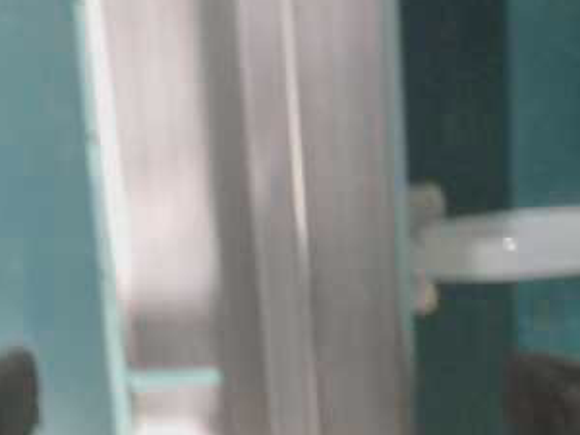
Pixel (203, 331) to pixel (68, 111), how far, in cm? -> ~6.0 centimeters
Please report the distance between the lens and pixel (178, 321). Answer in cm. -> ~13.7 centimeters
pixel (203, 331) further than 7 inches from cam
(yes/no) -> no
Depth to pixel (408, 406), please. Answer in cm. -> ~13.9 centimeters
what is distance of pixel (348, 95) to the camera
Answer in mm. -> ~134 millimeters
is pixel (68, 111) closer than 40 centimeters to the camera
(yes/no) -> yes
